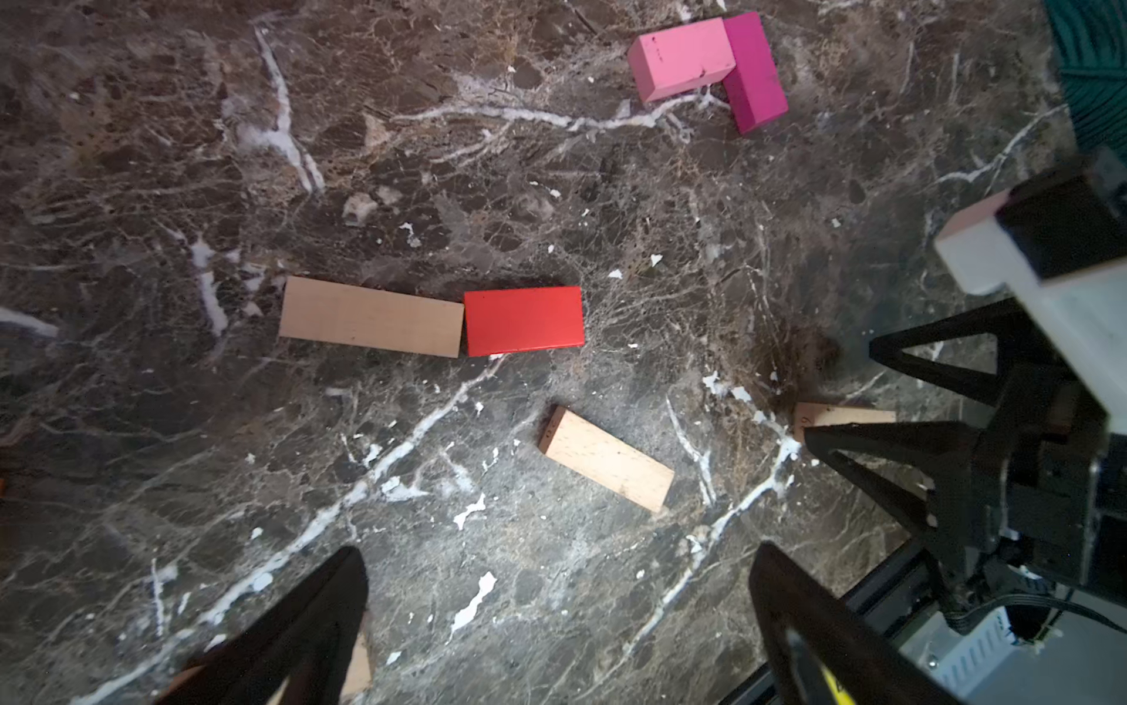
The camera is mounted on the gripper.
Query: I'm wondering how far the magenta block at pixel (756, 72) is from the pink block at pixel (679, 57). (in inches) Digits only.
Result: 2.2
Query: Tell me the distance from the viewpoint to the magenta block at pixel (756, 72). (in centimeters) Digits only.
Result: 24.3
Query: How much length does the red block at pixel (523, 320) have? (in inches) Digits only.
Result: 2.4
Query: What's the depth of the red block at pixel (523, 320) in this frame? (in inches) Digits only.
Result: 7.8
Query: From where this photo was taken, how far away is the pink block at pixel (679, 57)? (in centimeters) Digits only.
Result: 22.7
